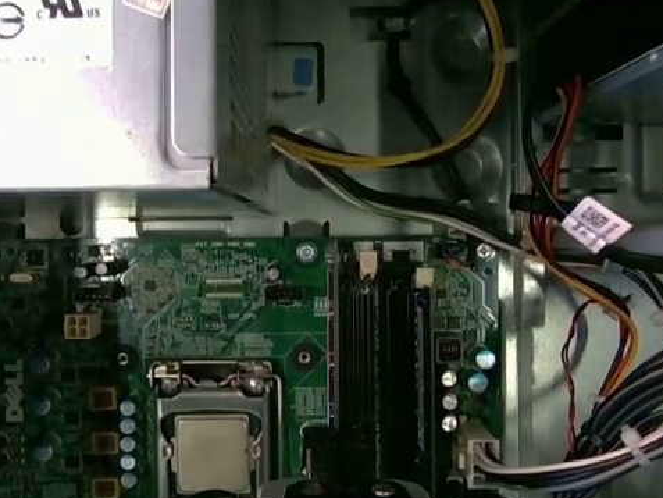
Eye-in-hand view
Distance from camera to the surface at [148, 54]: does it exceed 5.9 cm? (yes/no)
yes
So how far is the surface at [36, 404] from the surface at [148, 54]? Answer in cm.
19.1 cm
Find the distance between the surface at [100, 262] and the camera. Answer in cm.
22.2 cm
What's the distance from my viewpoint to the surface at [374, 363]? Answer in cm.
22.3 cm
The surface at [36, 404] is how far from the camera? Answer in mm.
221 mm
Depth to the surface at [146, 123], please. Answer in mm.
84 mm
